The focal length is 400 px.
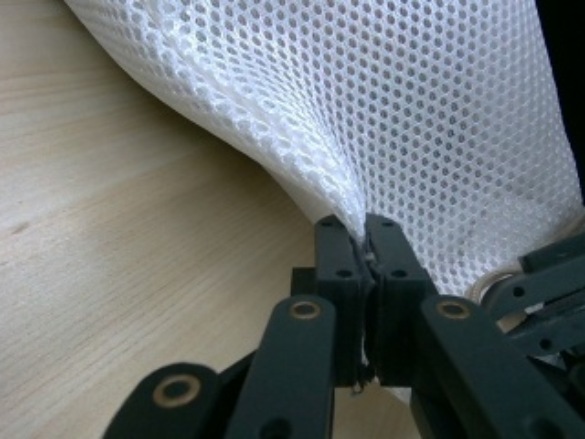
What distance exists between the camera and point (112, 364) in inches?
4.92

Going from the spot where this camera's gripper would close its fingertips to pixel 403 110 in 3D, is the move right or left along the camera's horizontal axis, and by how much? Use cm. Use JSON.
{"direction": "right", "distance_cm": 2.5}

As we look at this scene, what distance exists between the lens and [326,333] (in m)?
0.063

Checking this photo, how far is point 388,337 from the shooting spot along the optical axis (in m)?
0.077

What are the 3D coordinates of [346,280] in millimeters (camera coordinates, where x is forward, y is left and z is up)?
(77, -11, -12)

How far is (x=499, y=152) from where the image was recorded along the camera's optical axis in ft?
0.517

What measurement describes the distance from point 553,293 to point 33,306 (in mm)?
142

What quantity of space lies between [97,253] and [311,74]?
0.095 meters

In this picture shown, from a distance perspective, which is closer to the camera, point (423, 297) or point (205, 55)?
point (423, 297)

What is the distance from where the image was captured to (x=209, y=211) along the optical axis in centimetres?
16.5

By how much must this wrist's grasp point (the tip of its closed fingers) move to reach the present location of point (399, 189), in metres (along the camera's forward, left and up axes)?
(0.044, -0.025, 0.020)

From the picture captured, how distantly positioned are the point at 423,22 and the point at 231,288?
0.401 feet

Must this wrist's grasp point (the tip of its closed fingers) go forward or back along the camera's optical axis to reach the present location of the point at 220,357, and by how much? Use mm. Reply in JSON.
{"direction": "forward", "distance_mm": 30}

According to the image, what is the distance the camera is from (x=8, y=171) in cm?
13.2

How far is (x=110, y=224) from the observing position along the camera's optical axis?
14.2cm

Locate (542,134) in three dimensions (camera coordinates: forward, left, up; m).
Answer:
(0.156, -0.103, 0.035)

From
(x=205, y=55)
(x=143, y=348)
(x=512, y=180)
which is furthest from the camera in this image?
(x=512, y=180)

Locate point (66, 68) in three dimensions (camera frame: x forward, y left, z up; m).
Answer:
(0.158, 0.086, 0.058)

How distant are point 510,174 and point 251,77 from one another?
114 millimetres

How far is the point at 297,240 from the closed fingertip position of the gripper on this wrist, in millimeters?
72

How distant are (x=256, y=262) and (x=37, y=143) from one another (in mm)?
88

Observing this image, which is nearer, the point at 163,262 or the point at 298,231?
the point at 163,262

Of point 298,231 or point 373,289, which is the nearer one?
point 373,289

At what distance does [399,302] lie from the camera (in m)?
0.076

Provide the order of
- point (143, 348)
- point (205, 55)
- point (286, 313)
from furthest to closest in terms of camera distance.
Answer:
point (143, 348)
point (205, 55)
point (286, 313)

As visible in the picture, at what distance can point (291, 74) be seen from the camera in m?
0.136
